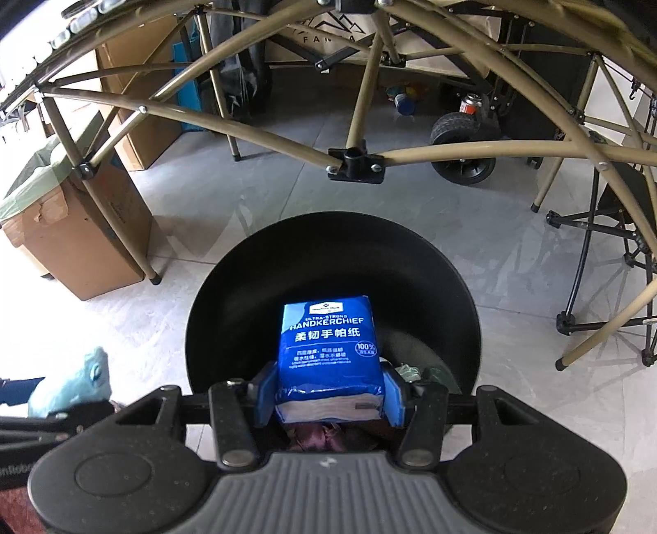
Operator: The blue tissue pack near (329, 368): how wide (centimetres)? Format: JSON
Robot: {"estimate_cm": 4.6}
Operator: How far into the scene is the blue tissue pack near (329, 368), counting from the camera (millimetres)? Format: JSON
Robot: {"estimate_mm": 132}
